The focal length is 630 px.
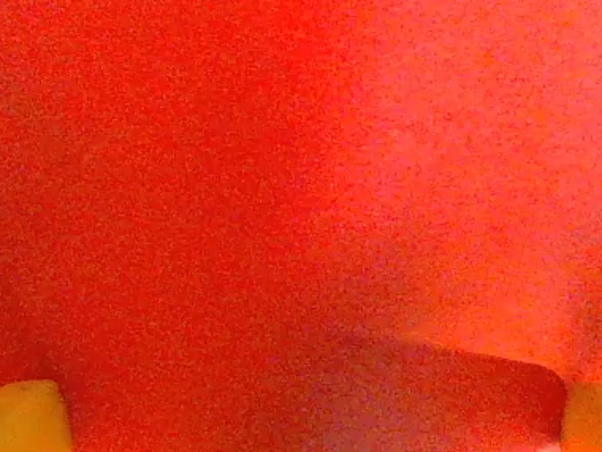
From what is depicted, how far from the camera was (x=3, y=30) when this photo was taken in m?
0.072

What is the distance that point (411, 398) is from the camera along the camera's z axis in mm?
94

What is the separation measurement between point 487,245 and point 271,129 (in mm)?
32

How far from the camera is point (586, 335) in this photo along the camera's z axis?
0.089 m

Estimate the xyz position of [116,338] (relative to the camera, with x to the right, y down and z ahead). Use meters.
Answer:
(-0.026, 0.016, 0.090)

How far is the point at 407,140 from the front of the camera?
0.078m

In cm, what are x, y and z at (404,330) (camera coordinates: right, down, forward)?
(1.5, 1.5, 8.9)

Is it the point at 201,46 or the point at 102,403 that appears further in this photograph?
the point at 102,403

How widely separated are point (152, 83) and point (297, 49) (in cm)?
1.8

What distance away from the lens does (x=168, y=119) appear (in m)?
0.077

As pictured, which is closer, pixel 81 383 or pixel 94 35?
pixel 94 35

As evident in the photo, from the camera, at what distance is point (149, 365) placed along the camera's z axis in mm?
92

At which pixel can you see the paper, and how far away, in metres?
[274, 37], 0.072 metres

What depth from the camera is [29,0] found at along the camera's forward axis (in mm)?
71

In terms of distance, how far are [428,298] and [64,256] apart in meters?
0.050

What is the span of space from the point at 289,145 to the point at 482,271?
3.2 cm

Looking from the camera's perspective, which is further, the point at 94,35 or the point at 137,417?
the point at 137,417

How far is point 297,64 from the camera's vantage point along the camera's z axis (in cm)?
7.4
